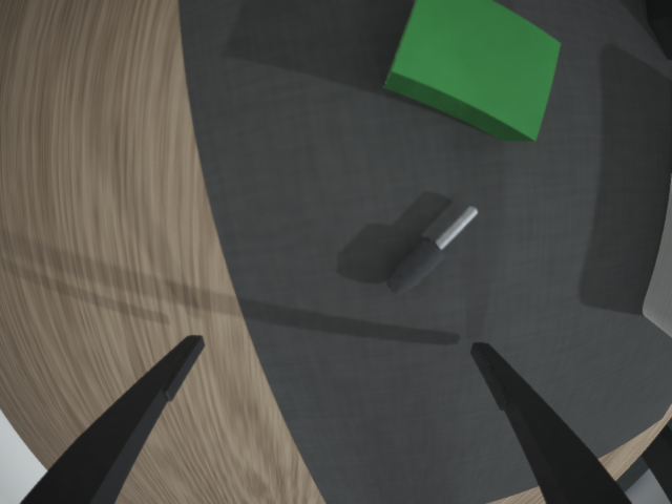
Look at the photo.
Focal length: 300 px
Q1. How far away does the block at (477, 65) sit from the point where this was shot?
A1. Around 2.4 inches

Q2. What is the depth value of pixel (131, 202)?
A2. Around 3.9 inches

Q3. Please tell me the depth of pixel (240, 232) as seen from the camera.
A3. Around 4.0 inches

